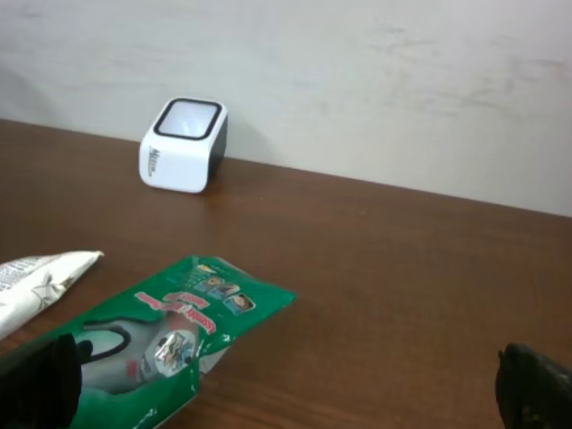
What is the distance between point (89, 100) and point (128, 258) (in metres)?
0.38

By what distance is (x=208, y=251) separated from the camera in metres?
0.44

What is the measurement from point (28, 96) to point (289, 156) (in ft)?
1.48

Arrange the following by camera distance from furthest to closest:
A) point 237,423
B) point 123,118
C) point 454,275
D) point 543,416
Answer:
point 123,118
point 454,275
point 237,423
point 543,416

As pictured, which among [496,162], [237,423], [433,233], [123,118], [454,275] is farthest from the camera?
[123,118]

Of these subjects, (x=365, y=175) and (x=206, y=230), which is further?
(x=365, y=175)

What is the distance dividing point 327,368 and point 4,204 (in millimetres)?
405

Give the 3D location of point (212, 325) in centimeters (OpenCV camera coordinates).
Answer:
(-4.9, 7.4, 28.3)

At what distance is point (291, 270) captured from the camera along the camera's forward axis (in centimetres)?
42.4

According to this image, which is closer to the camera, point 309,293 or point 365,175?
point 309,293

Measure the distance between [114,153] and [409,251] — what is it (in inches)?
17.59

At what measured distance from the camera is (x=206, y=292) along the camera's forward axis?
1.015ft

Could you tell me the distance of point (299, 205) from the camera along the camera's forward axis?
0.55 metres

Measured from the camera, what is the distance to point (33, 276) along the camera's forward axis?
32.3 cm

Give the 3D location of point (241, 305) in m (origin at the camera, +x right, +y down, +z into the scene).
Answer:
(-0.031, 0.063, 0.297)

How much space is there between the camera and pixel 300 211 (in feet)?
1.75

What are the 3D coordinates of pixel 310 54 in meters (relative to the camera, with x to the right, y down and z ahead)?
(0.033, -0.214, 0.565)

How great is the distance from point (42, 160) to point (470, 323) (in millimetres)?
578

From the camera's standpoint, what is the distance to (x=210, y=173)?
550 mm

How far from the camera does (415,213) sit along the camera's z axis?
1.832 ft

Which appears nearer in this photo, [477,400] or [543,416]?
[543,416]

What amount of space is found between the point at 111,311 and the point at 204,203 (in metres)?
0.22

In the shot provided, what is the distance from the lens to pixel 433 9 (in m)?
0.51
